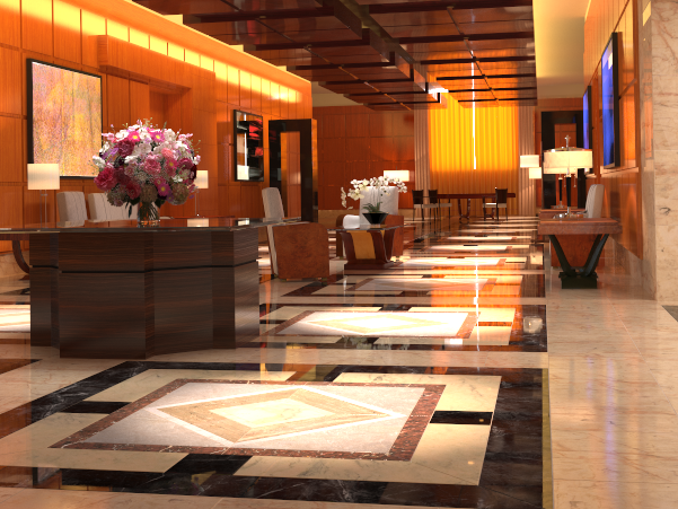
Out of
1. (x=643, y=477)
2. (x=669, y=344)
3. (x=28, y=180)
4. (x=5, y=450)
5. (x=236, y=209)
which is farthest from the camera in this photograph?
(x=236, y=209)

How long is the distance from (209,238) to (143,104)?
397 inches

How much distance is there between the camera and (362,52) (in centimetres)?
1699

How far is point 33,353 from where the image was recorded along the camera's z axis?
5.93 m

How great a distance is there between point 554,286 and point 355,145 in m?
24.4

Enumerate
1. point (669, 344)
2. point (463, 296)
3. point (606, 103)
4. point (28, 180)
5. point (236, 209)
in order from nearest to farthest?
point (669, 344)
point (463, 296)
point (28, 180)
point (606, 103)
point (236, 209)

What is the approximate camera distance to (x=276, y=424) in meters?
4.04

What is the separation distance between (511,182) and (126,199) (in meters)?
27.2

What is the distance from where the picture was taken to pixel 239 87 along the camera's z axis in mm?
20454

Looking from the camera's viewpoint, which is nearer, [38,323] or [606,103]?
[38,323]

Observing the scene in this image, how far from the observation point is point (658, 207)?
7.95 metres

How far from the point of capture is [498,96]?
25801mm

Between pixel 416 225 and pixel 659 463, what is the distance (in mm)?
21845

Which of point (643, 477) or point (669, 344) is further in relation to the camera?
point (669, 344)

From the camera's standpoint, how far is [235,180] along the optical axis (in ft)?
65.9

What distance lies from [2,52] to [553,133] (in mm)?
12539

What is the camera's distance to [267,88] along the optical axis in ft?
74.0

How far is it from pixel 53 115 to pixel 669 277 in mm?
7943

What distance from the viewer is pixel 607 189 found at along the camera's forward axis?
42.4 ft

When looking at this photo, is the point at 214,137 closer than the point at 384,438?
No

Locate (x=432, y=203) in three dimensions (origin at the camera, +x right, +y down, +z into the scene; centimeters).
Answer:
(274, -149, 2921)

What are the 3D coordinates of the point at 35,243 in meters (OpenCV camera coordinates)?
(-1.87, -0.07, 6.17)

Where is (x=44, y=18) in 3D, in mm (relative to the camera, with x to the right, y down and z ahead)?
(-3694, -2954, 12352)
